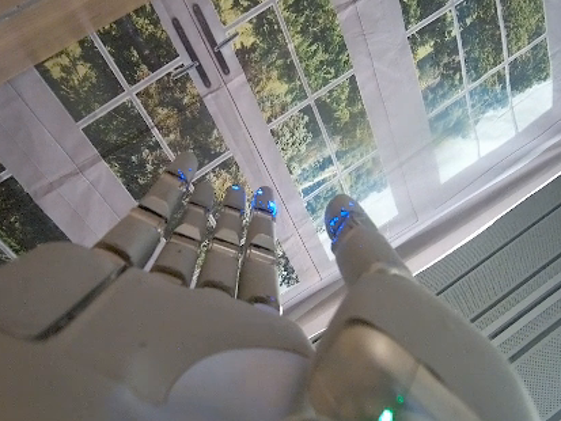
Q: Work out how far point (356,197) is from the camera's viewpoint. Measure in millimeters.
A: around 819 millimetres
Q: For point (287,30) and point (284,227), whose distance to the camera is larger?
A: point (284,227)
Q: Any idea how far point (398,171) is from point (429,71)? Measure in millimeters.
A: around 229 millimetres
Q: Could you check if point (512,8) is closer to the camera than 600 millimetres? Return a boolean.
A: false
